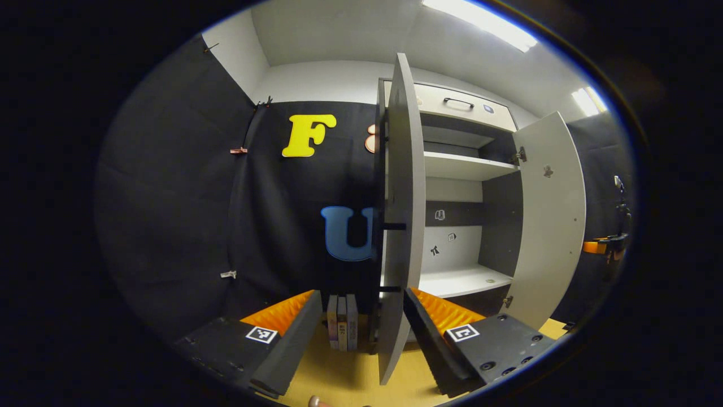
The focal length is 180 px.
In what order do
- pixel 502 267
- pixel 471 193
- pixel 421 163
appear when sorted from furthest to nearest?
pixel 471 193, pixel 502 267, pixel 421 163

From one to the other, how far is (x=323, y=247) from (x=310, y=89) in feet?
3.760

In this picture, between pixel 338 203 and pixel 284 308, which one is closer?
pixel 284 308

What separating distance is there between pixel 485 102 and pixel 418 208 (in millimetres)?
650

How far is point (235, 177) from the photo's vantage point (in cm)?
72.8

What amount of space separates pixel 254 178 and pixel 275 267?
514 millimetres

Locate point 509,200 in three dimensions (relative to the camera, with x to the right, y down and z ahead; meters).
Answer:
(0.566, -0.022, 0.518)

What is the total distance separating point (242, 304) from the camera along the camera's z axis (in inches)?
26.48

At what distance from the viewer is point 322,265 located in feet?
2.804

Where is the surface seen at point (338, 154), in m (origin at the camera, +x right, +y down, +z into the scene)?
(-0.116, -0.298, 0.897)

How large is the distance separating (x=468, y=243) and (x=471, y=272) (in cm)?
16.3

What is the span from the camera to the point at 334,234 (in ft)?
2.857

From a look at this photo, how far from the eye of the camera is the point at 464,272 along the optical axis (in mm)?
601

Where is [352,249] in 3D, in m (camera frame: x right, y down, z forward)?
(-0.041, 0.251, 0.880)

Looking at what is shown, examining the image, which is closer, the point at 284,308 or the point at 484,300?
the point at 284,308

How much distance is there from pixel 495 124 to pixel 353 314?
89.1 centimetres

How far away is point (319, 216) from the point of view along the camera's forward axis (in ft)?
2.832

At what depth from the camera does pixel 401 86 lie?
0.771ft

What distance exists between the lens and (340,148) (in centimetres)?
90.3

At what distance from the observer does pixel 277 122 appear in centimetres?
84.2

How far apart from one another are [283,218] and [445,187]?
0.756 m

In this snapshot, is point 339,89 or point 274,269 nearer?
point 274,269

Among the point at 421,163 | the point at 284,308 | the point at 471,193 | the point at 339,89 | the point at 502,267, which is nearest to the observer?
the point at 284,308
